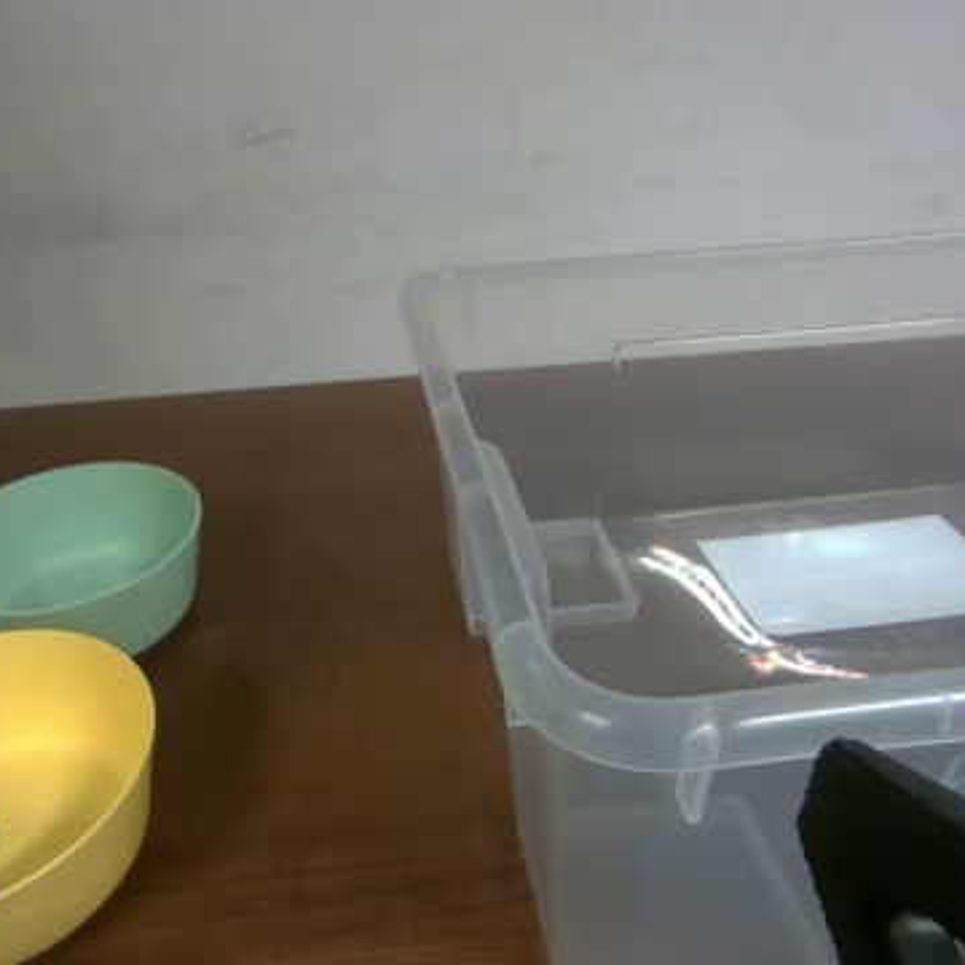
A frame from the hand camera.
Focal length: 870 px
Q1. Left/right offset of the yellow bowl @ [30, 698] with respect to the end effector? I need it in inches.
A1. Left: 5 inches

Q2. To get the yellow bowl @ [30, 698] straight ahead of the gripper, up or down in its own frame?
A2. Down

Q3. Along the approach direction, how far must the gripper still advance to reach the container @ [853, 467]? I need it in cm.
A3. 33 centimetres

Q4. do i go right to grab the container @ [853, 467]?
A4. Yes

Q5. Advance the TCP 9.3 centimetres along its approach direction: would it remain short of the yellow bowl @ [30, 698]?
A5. Yes

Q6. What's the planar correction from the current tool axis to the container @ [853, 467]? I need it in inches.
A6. Right: 9 inches and down: 4 inches

